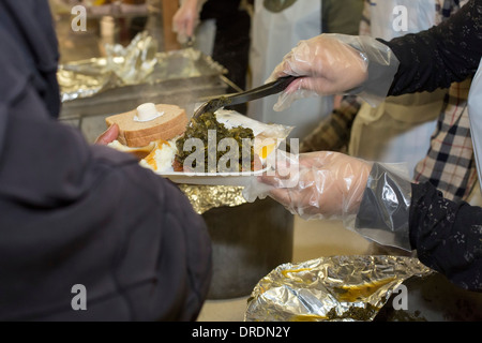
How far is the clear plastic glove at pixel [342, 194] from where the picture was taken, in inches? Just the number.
41.7
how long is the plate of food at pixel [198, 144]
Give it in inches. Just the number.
9.6
